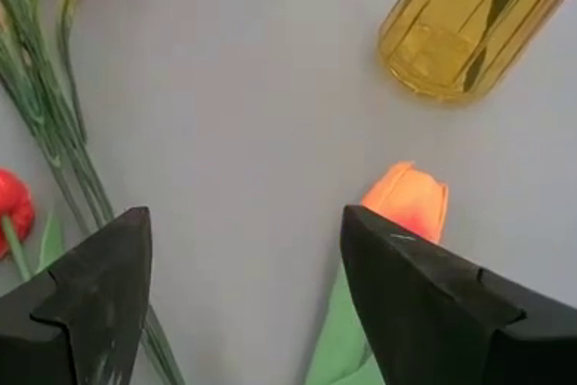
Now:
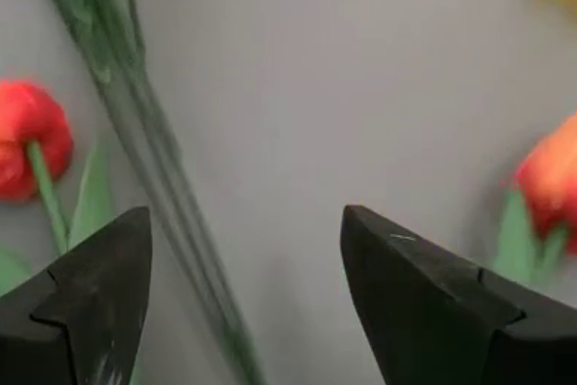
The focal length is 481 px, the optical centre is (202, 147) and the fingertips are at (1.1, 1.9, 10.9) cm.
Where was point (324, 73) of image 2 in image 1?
[222, 145]
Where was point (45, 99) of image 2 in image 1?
[12, 182]
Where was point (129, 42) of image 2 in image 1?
[74, 131]
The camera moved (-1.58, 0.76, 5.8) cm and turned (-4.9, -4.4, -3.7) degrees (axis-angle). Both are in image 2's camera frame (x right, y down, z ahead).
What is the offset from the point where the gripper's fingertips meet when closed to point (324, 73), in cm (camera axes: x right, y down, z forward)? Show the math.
In image 1: (222, 145)
Lens distortion: small
Corrected for the turn = (222, 145) rotated by (4.9, 4.4, 3.7) degrees = (261, 106)
Parallax in x = 261 - 324 = -63 px
Pixels from centre = 261 - 202 = 59 px
Depth = (focal length * move right - pixels from centre * move ahead) / parallax = (481 * (-1.58) - 59 * 5.8) / (-63) = (-759.98 - 342.2) / (-63) = -1102.18 / (-63) = 17.5 cm
Right of the camera = (x - centre x) * depth / focal length = (324 - 202) * 17.5 / 481 = 4.4 cm
Down from the camera = (y - centre y) * depth / focal length = (73 - 147) * 17.5 / 481 = -2.7 cm
Offset = (right, down, depth) - fingertips = (4.4, -2.7, 17.5) - (1.1, 1.9, 10.9) = (3.3, -4.6, 6.6) cm
Between the fingers? no
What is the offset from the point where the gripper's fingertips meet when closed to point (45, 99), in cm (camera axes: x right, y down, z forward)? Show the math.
In image 1: (12, 182)
Lens distortion: small
Corrected for the turn = (12, 182) rotated by (4.9, 4.4, 3.7) degrees = (53, 130)
Parallax in y = 130 - 99 = 31 px
Pixels from centre = 130 - 147 = -17 px
Depth = (focal length * move down - pixels from centre * move ahead) / parallax = (481 * 0.76 - (-17) * 5.8) / 31 = (365.56 - (-98.6)) / 31 = 464.16 / 31 = 15.0 cm
Right of the camera = (x - centre x) * depth / focal length = (45 - 202) * 15.0 / 481 = -4.9 cm
Down from the camera = (y - centre y) * depth / focal length = (99 - 147) * 15.0 / 481 = -1.5 cm
Offset = (right, down, depth) - fingertips = (-4.9, -1.5, 15.0) - (1.1, 1.9, 10.9) = (-6.0, -3.4, 4.1) cm
Between the fingers? no
